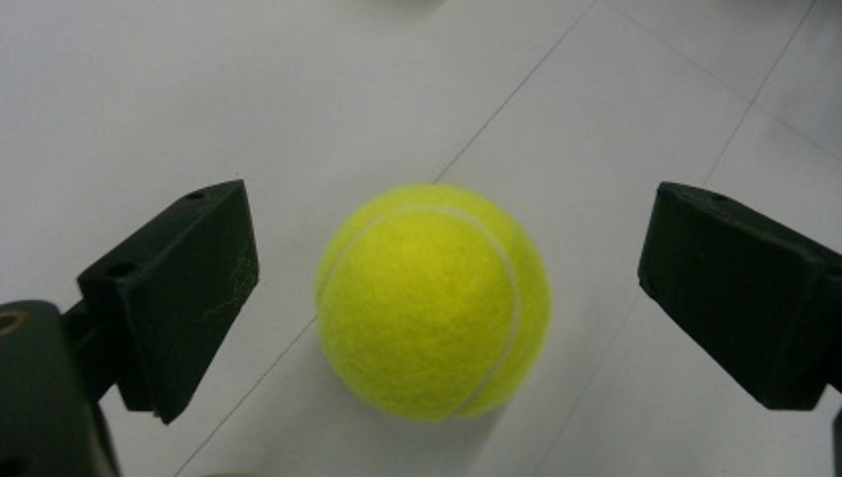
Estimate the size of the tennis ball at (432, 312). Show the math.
Real size ≈ 5.9 cm
Edge pixels: (432, 185), (432, 420)
Apparent size = 420 - 185 = 235 px
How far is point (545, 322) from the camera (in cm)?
11.5
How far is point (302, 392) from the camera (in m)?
0.143
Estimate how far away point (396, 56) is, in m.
0.192
